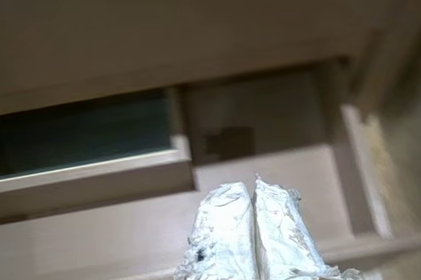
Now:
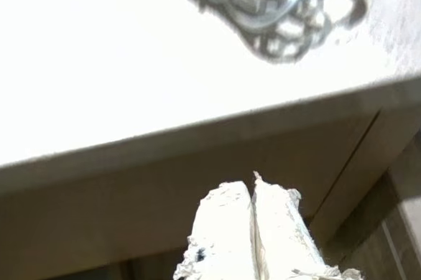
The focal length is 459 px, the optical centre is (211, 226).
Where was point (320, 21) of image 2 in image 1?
out of view
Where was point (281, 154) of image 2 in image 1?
out of view
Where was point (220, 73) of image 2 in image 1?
out of view
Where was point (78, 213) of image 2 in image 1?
out of view
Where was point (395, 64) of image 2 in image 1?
out of view
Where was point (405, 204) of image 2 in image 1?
out of view
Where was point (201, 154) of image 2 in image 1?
out of view
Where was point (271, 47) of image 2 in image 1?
out of view
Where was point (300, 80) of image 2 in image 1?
out of view
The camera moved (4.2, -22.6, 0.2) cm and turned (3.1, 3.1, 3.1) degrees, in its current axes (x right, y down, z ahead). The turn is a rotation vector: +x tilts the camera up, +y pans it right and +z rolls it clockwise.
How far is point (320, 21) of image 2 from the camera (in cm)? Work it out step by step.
In image 1: out of view, so can't triangulate
Depth by eye ≈ 31.0 cm
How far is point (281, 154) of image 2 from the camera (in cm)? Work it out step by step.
In image 1: out of view, so can't triangulate
Depth by eye ≈ 40.5 cm
